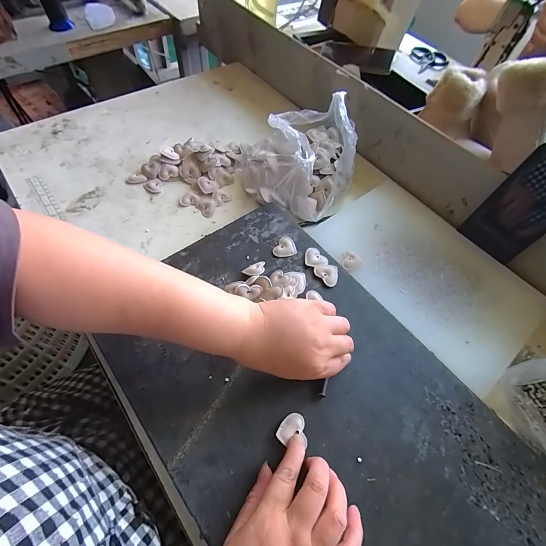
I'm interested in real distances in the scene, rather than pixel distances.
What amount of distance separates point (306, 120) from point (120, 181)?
1.048 ft

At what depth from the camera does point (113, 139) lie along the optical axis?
55.2 centimetres

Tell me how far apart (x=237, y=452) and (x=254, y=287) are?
0.17 m

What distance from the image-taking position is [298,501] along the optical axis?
0.24 metres

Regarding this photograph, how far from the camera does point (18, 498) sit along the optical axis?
16.2 cm

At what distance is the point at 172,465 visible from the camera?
0.935 feet

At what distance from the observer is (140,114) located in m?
0.59

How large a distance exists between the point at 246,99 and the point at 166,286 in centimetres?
54.7

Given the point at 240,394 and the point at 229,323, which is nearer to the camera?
the point at 229,323

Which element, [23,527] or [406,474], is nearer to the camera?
[23,527]

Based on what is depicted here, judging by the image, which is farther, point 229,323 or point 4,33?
point 4,33

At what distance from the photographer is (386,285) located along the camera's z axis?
1.327 ft

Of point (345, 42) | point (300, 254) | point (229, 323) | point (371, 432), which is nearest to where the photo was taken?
point (229, 323)

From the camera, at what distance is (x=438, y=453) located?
30.4cm

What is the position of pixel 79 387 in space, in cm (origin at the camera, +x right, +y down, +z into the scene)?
(-27.9, 16.6, 43.6)

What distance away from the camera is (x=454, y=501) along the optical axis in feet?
0.93

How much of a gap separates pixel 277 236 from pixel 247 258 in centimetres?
5.8

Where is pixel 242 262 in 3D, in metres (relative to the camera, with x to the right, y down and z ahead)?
(-0.041, -0.014, 0.406)

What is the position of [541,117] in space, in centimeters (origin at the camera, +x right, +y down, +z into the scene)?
(33.8, -19.5, 37.7)

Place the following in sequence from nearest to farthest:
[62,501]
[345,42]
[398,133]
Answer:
[62,501] < [398,133] < [345,42]

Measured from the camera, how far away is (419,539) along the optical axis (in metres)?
0.27

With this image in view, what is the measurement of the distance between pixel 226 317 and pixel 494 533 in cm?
31.6

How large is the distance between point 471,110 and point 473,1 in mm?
594
